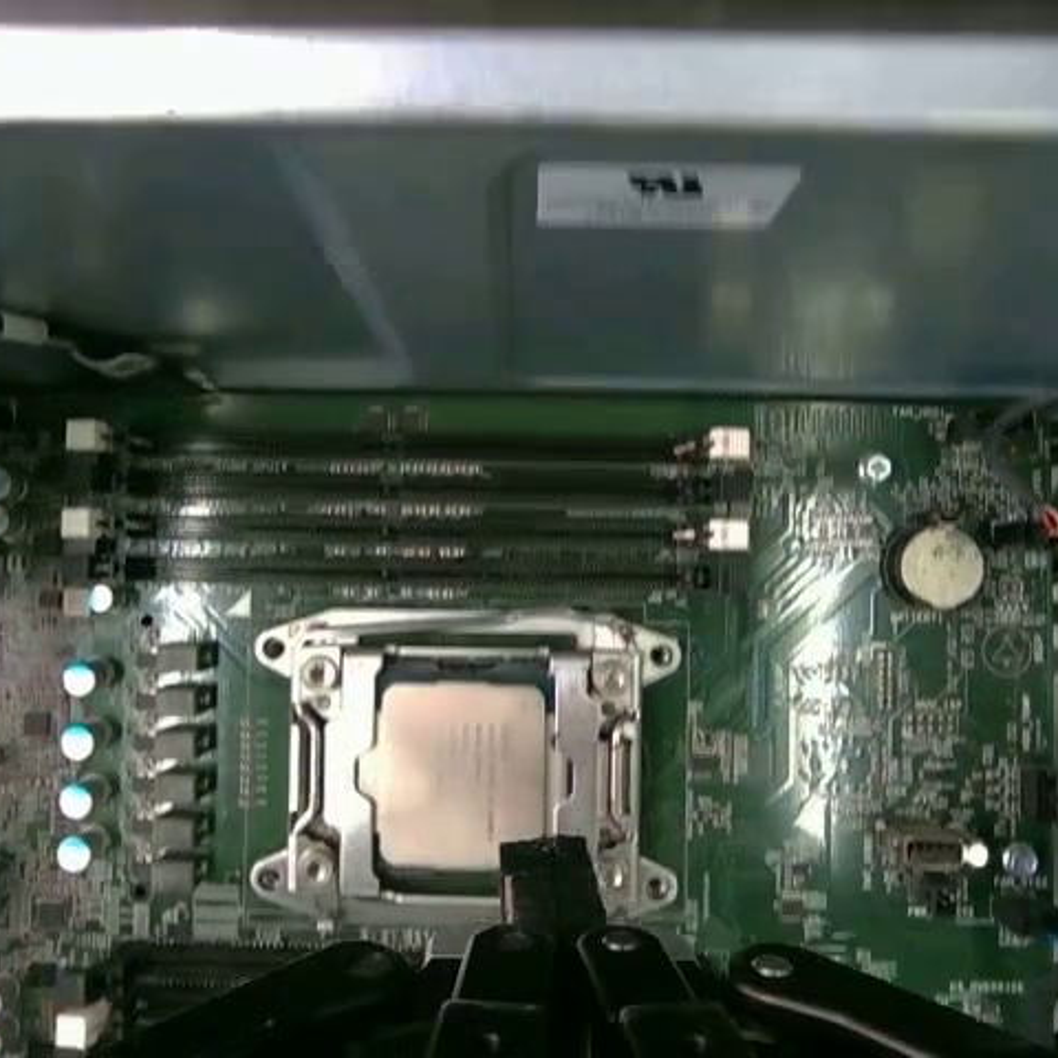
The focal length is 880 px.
From the camera's spot, on which side of the coin cell battery at 935,565 should I tell someone to look for the socket, left or right? left
Suppose a pointer is wrongly resting on the coin cell battery at 935,565 instead of the socket. To fix it, should it slide left or right in the picture? left
